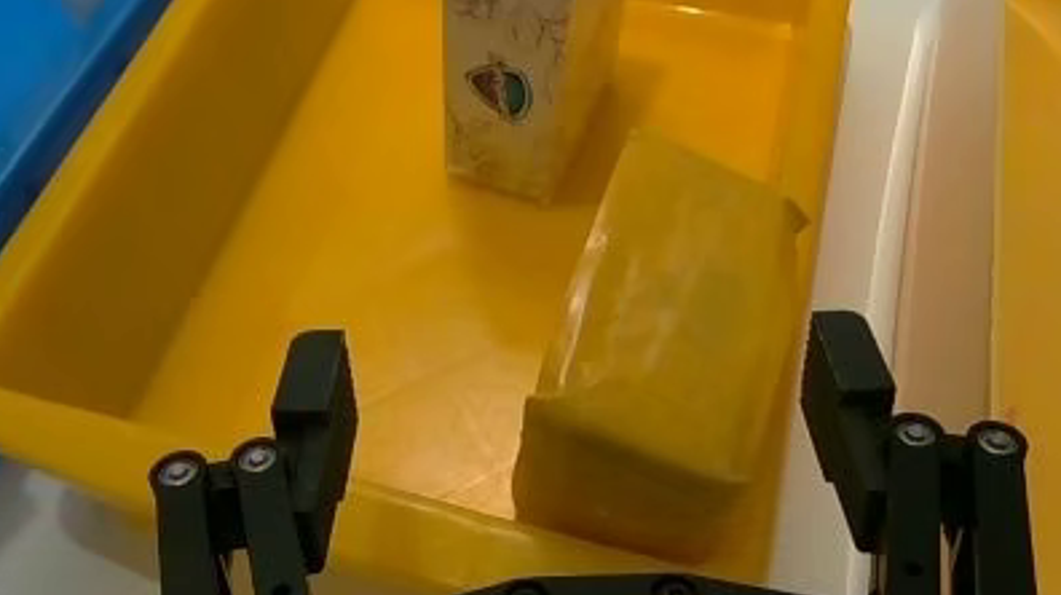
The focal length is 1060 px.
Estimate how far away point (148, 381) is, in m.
0.290
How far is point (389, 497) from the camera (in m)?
0.201
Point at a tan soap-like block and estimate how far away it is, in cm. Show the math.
Position in the image: (663, 312)
Endpoints: (610, 542), (743, 174)
Size in the image = √((743 − 610)² + (542 − 174)²) = 391 px
Real size ≈ 7.3 cm
Depth = focal length × real size / size in the image = 1060 × 7.3 / 391 = 19.8 cm
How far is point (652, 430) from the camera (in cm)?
17.0
